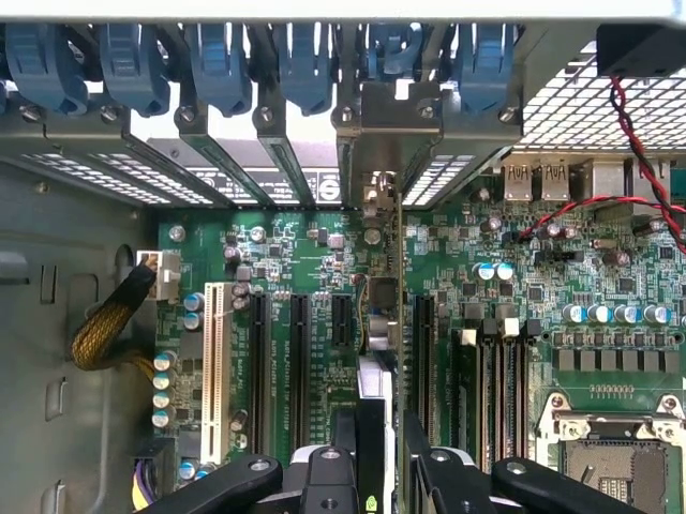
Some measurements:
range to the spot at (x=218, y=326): 20.3 centimeters.
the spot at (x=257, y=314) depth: 21.2 centimeters.
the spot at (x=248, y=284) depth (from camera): 21.6 centimeters.
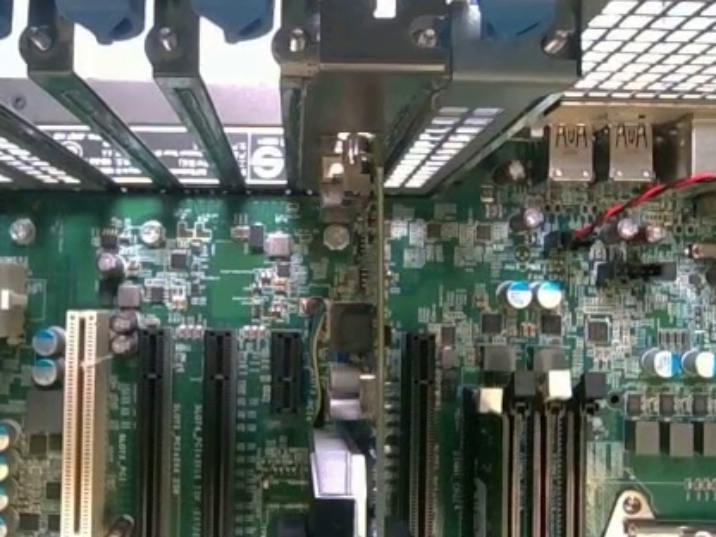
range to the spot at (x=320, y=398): 20.7 centimeters.
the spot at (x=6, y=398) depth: 20.3 centimeters.
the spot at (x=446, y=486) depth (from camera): 21.5 centimeters.
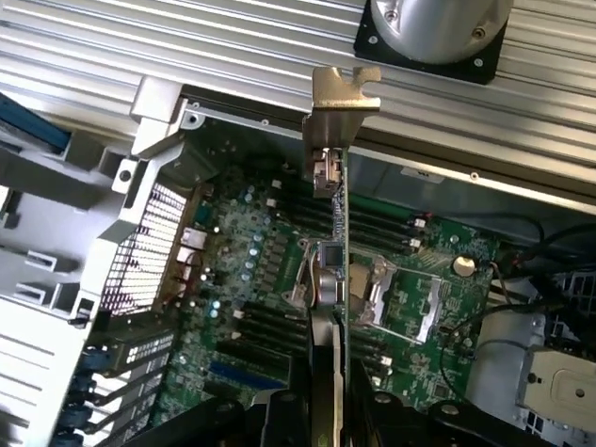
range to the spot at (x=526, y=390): 27.5 centimeters.
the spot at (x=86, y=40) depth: 46.6 centimeters.
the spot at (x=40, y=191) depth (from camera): 34.9 centimeters.
